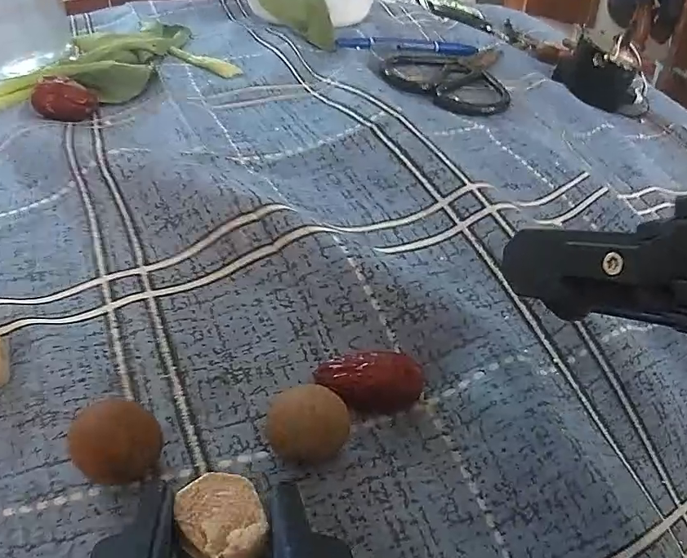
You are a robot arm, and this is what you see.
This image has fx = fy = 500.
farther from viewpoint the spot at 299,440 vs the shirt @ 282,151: not in this picture
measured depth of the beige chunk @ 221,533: 10.2 cm
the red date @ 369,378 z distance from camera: 14.1 cm
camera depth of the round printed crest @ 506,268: not visible
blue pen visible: yes
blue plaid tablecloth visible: yes
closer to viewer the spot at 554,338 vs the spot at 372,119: the spot at 554,338
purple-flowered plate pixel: purple-flowered plate not visible
